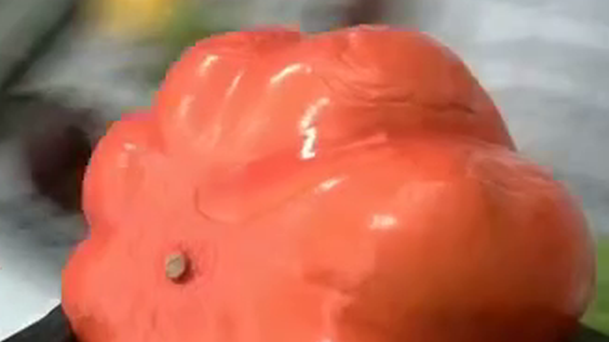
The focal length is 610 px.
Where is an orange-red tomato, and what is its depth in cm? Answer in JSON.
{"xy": [328, 276], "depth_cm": 6.7}
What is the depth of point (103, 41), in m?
0.408
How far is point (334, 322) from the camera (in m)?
0.066
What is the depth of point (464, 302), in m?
0.065
